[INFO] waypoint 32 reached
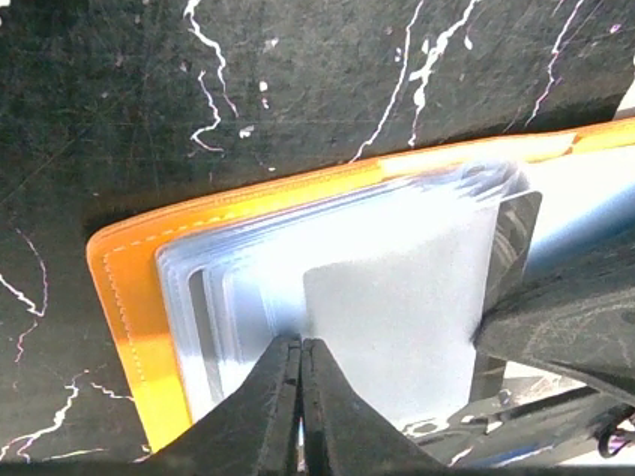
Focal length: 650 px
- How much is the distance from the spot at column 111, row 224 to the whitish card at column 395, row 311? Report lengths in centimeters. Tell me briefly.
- My estimate is 7.0 cm.
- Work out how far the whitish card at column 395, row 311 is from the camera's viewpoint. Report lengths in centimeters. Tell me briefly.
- It's 15.3 cm away.
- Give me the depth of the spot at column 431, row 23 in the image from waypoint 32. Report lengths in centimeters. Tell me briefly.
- Looks like 10.7 cm.
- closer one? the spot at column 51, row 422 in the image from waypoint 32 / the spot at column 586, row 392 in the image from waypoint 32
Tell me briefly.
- The spot at column 51, row 422 in the image from waypoint 32 is nearer the lens.
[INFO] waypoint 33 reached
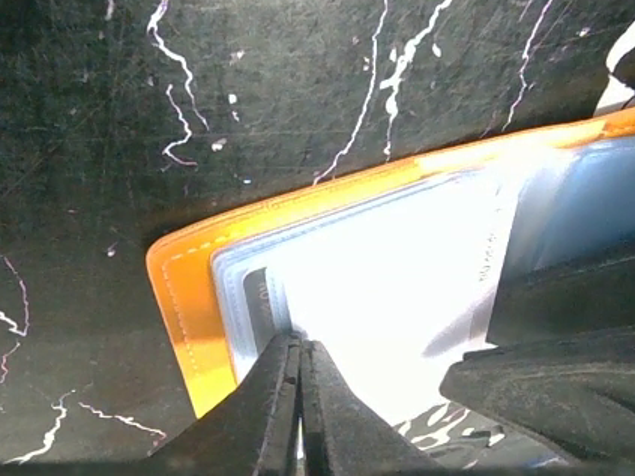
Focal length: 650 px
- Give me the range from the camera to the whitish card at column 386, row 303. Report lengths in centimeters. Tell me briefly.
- 15.3 cm or so.
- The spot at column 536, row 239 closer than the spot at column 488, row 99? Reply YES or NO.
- NO
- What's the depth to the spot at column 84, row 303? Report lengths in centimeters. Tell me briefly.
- It's about 12.7 cm away.
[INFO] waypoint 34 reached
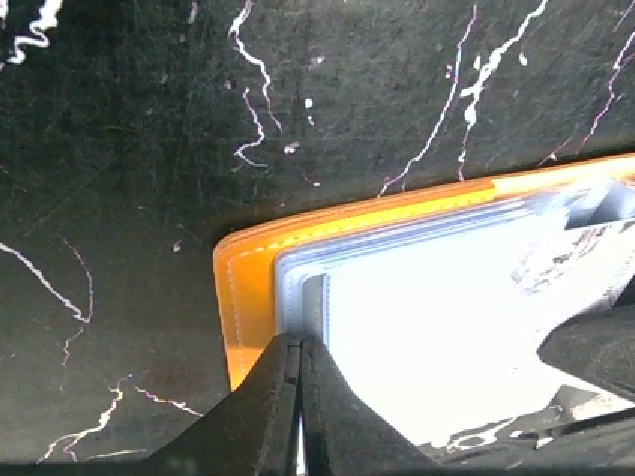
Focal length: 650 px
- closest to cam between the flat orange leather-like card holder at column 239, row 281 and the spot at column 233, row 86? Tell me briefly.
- The nearer one is the spot at column 233, row 86.
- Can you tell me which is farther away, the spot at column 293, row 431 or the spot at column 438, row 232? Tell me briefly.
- The spot at column 438, row 232.
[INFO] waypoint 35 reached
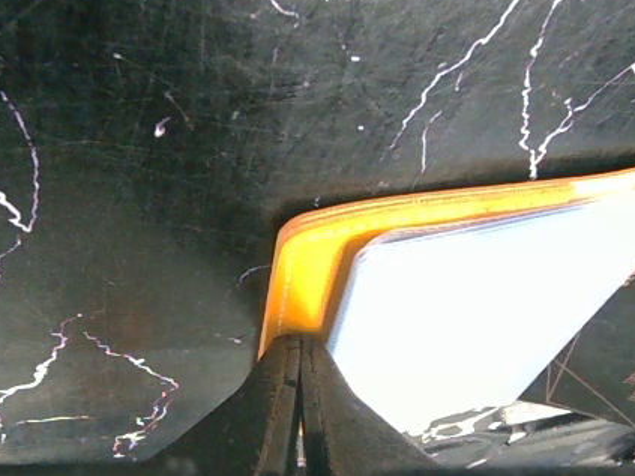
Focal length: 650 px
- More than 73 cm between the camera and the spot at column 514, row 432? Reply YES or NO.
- NO
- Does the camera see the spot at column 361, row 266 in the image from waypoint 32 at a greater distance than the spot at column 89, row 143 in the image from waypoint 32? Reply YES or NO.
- YES
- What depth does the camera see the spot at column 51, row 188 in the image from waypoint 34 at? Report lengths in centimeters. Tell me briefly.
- It's about 10.0 cm away.
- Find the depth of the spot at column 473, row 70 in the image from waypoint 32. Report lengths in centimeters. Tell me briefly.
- Maybe 12.0 cm.
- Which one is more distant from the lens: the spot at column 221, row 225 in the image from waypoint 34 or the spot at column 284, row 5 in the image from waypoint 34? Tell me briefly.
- That would be the spot at column 221, row 225 in the image from waypoint 34.
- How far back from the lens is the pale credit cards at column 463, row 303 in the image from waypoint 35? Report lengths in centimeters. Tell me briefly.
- Approximately 14.4 cm.
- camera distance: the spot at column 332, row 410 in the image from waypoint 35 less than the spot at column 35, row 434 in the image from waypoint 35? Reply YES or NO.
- YES
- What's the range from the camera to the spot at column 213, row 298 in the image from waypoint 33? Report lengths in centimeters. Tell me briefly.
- Around 13.4 cm.
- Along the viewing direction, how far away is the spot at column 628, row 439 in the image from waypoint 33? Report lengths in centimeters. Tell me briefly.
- 15.1 cm from the camera.
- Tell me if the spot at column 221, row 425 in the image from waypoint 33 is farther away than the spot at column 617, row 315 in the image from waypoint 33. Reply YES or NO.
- NO
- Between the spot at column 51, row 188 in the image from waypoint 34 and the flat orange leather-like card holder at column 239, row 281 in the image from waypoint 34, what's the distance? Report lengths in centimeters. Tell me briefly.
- Straight line: 4.1 cm.
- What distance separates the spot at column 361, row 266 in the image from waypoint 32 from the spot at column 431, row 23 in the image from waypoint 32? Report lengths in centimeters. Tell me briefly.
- Approximately 5.2 cm.
